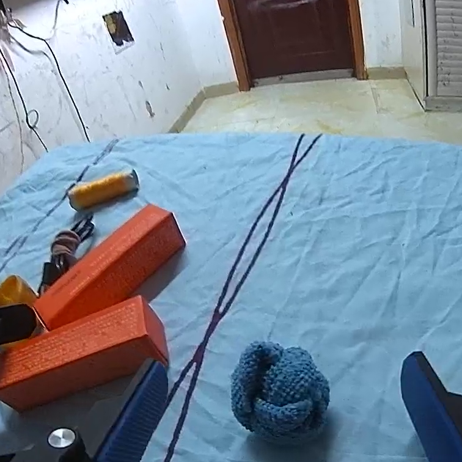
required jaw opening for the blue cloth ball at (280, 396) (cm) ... 3.3
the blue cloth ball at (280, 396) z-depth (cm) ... 11.4
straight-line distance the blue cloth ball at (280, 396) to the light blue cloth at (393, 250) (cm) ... 10.4
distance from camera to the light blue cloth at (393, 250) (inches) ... 7.3
